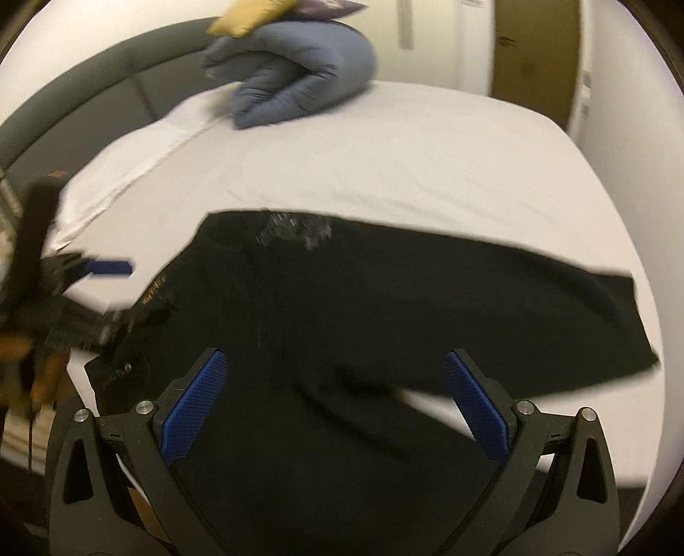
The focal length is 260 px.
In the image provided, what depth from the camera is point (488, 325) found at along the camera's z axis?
0.898 ft

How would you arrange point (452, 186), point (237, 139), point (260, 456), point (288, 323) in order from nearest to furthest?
point (260, 456) → point (288, 323) → point (452, 186) → point (237, 139)

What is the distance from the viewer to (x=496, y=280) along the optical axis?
0.306 metres

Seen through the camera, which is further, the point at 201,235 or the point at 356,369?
the point at 201,235

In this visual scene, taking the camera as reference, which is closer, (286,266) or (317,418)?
(317,418)

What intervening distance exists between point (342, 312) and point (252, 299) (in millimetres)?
122

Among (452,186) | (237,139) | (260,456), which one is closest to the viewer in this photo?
(260,456)

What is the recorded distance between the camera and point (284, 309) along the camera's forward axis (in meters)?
0.323

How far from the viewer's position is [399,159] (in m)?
0.520

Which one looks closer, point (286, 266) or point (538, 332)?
point (538, 332)

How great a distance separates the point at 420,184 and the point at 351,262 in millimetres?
229

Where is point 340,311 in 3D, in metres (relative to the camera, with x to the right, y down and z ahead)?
(0.002, 0.035, 0.312)

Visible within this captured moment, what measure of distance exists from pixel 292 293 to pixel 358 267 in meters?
0.092

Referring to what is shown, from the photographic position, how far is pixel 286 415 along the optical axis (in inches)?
9.75

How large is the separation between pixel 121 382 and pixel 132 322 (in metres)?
0.101

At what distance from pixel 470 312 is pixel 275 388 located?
0.241m

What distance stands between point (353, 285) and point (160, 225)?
19.31 inches

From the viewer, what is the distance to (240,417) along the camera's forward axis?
0.249 metres

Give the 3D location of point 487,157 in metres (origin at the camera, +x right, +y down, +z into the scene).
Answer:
(0.355, -0.293, 0.504)

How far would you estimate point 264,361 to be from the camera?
0.287 meters

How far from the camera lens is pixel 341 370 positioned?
0.879ft

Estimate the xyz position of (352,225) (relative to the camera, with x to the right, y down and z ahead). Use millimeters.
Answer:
(22, -84, 389)

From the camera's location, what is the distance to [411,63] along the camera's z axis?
1.967m
